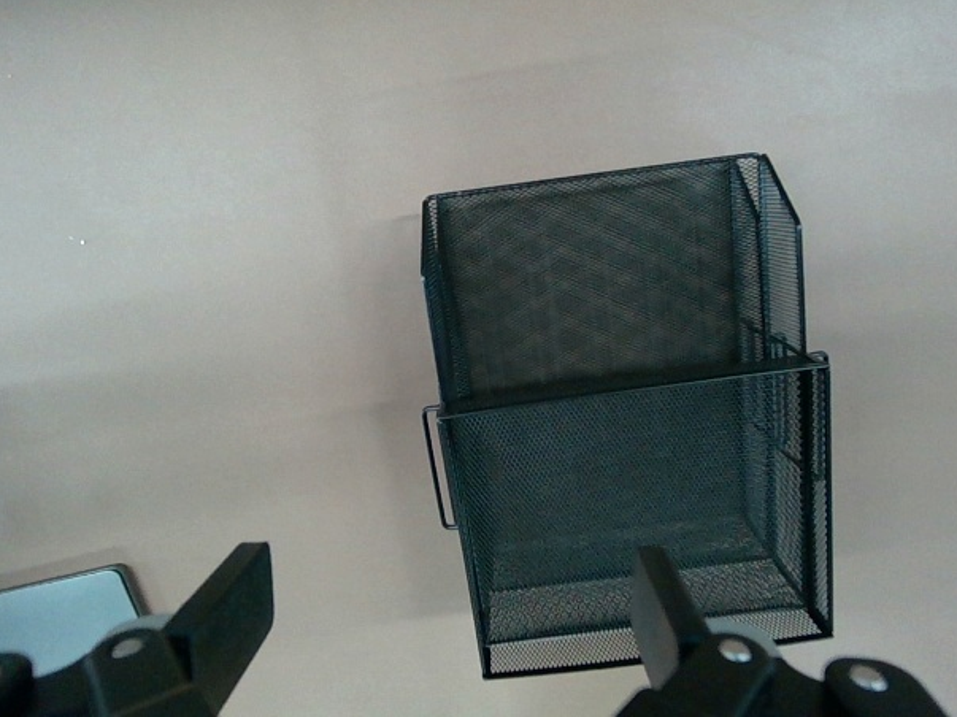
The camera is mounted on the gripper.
**what in-plane offset gets the end effector aligned with the basket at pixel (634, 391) in the wrist cam view**
9.7 cm to the right and 0.2 cm up, then it's aligned.

**What is the forward (approach-axis) distance from the jaw tips to the basket?**
The basket: 22.0 cm.

